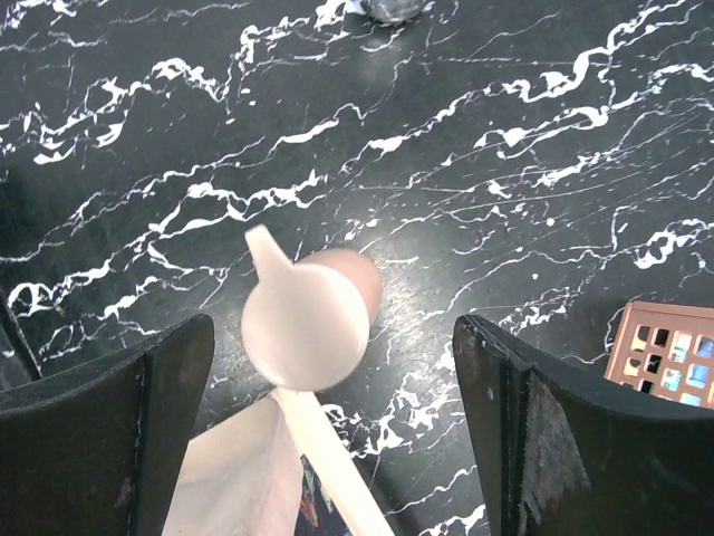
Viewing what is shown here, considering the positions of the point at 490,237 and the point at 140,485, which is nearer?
the point at 140,485

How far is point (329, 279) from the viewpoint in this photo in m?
0.163

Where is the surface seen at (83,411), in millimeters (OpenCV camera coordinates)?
(-47, 24, 75)

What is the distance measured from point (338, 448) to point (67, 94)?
37.3 centimetres

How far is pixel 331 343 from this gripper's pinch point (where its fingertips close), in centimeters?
1.7

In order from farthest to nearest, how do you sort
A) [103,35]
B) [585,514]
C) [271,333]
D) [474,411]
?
[103,35], [271,333], [474,411], [585,514]

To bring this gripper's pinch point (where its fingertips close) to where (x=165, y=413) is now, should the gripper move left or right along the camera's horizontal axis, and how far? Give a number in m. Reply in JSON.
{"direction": "left", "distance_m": 0.040}

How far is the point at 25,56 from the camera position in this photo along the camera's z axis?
14.32 inches

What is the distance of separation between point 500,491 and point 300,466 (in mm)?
244

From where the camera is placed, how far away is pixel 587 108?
0.379 meters

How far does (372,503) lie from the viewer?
1.188ft

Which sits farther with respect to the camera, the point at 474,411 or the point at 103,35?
the point at 103,35

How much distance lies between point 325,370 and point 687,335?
0.284 m

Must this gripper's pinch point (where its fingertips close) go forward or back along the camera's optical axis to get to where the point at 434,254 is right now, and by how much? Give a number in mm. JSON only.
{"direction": "forward", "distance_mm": 224}

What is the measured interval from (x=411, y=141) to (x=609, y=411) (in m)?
0.336

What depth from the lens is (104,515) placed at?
0.268 ft

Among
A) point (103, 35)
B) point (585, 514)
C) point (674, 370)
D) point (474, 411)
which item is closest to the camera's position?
point (585, 514)

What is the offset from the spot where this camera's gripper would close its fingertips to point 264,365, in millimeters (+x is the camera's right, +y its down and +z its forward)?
(-26, 18, 13)

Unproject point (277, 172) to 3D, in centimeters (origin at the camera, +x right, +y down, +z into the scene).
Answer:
(-6.8, -8.4, 37.0)

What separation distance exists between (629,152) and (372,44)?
9.58 inches

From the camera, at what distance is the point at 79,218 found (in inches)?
14.33

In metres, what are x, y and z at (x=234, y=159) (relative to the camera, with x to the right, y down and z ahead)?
(-0.103, -0.095, 0.368)

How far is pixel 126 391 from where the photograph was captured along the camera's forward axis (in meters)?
0.089

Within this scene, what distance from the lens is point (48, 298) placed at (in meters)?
0.362

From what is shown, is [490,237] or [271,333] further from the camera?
[490,237]

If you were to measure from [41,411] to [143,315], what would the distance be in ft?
1.070

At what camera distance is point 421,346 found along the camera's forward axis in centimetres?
37.2
